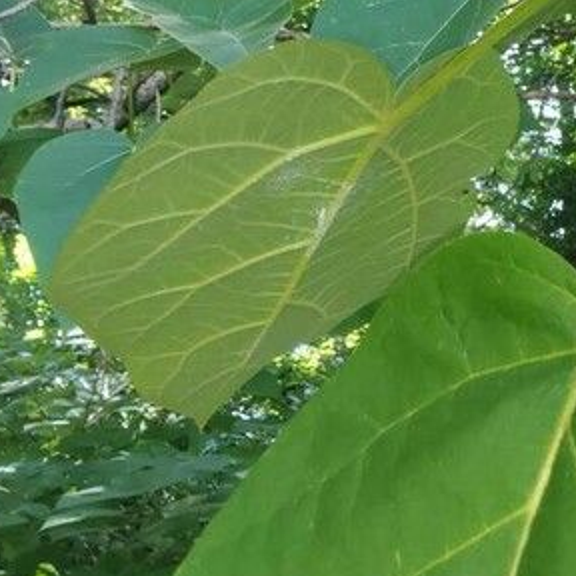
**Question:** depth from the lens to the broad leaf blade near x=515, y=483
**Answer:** 53.0 centimetres.

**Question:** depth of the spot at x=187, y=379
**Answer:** 68.4 centimetres.

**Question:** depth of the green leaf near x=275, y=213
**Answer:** 64.3 centimetres.

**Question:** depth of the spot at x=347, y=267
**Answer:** 68.6 centimetres.

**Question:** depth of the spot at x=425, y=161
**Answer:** 67.9 centimetres.

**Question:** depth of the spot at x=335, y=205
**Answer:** 65.4 centimetres.

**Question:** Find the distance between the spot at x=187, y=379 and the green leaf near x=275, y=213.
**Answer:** 7.6 centimetres.

